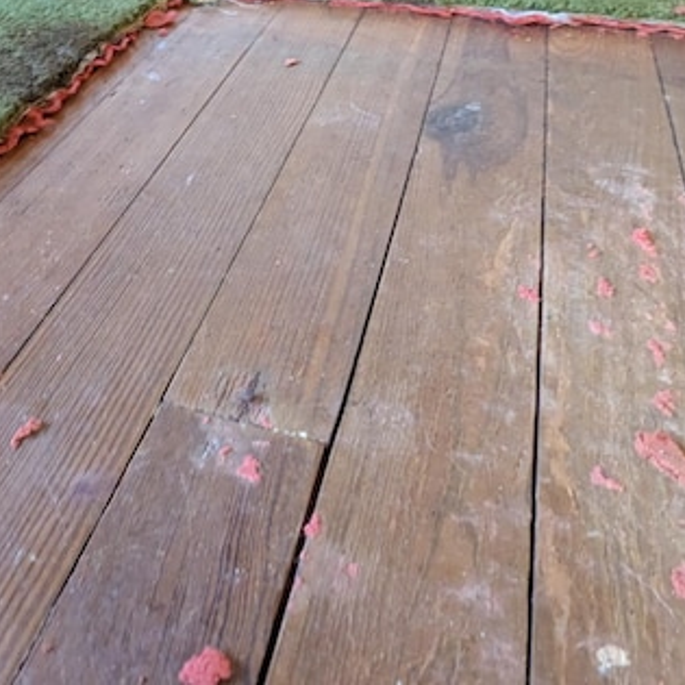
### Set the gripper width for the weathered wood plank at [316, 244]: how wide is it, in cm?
about 13.3 cm

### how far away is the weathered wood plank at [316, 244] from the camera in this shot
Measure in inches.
about 39.9 in

